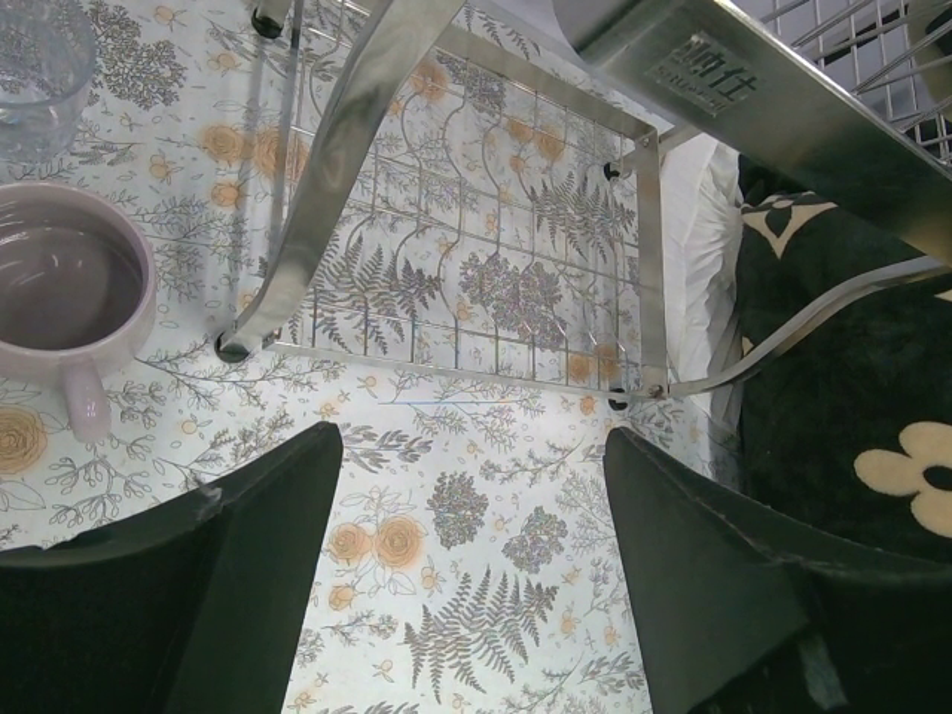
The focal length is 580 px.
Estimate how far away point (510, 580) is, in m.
0.505
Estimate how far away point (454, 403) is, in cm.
49.9
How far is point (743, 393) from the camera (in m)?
0.702
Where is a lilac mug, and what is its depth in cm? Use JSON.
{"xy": [78, 267], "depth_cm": 35.5}
